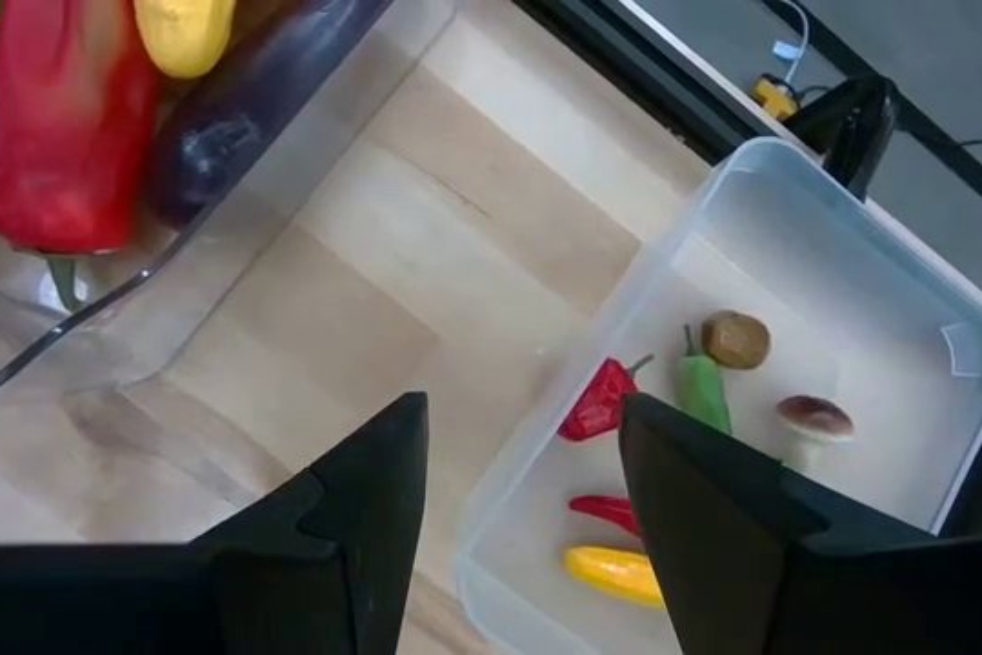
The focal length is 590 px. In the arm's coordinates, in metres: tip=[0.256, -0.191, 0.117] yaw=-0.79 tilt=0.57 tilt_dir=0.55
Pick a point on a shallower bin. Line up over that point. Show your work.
Shallower bin: pixel (850, 312)
Spot straight below the gripper: (461, 429)
Error right in the picture ≈ 0.164 m
Error up in the picture ≈ 0.050 m
Picture right, in the arm's axes = (cos(yaw), sin(yaw)) = (cos(-0.79), sin(-0.79)) = (0.704, -0.710)
Picture up, in the arm's axes = (-sin(yaw), cos(yaw)) = (0.710, 0.704)
Move = error right × picture right + error up × picture up = 0.164 × (0.704, -0.710) + 0.050 × (0.710, 0.704) = (0.151, -0.081) m
Goal = tip + move = (0.256, -0.191) + (0.151, -0.081) = (0.407, -0.272) m
Distance to move = √(0.151² + (-0.081)²) = 0.171 m
Lined up before moving (within 0.02 m)? 0.171 ≥ 0.02, so no
